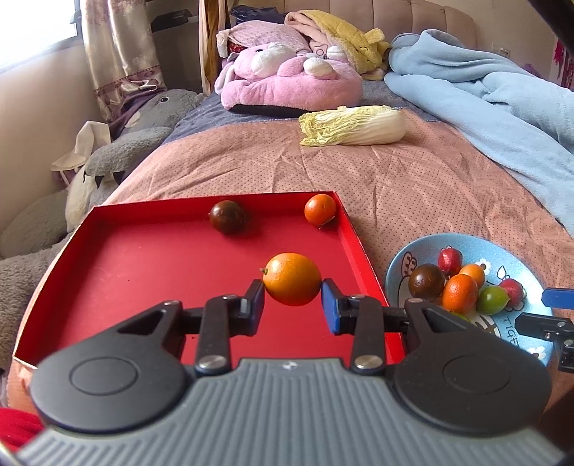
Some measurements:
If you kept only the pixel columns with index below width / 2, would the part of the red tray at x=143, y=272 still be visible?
yes

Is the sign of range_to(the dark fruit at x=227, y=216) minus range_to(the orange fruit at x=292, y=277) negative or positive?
positive

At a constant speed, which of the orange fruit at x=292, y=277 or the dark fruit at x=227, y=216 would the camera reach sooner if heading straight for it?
the orange fruit

